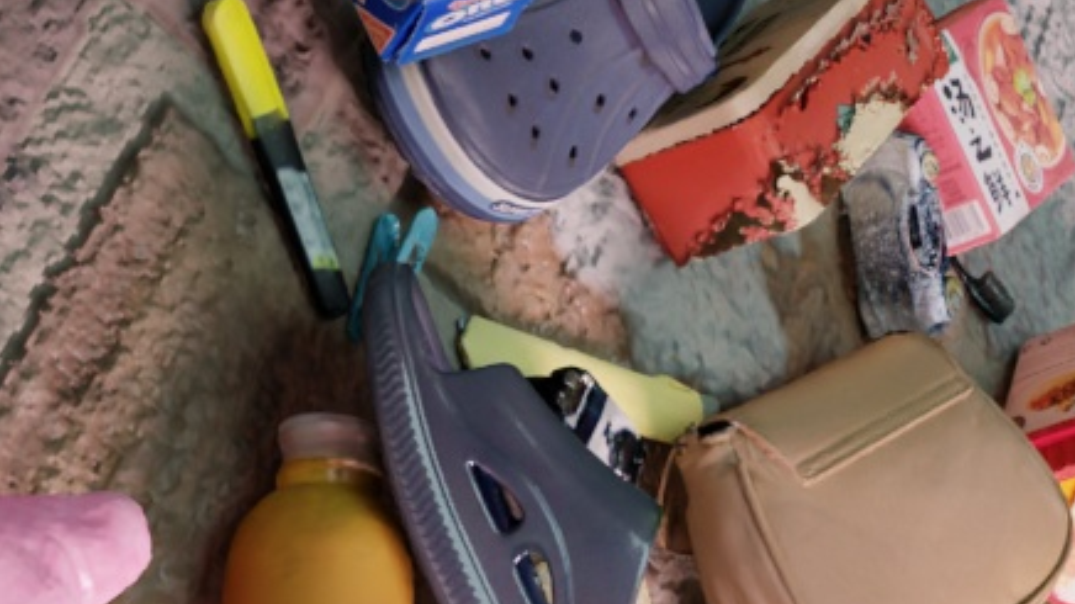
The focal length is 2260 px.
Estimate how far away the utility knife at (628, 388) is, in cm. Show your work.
Edges: (457, 341), (702, 421)
Real span across the view ≈ 10.6 cm
Span in pixels = √((702 - 457)² + (421 - 341)²) = 258 px
Distance = focal length × real span / span in pixels = 2260 × 10.6 / 258 = 92.9 cm
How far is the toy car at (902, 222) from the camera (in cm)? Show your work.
Edges: (898, 130), (931, 336)
Real span across the view ≈ 10.0 cm
Span in pixels = √((931 - 898)² + (336 - 130)²) = 209 px
Distance = focal length × real span / span in pixels = 2260 × 10.0 / 209 = 108.1 cm
